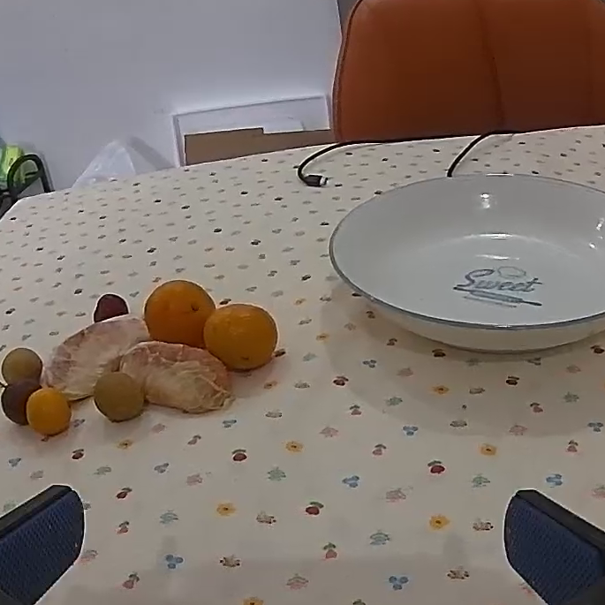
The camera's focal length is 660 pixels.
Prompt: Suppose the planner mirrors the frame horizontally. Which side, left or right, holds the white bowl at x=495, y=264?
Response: left

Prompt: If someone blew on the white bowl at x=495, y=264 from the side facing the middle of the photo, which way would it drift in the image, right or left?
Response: right

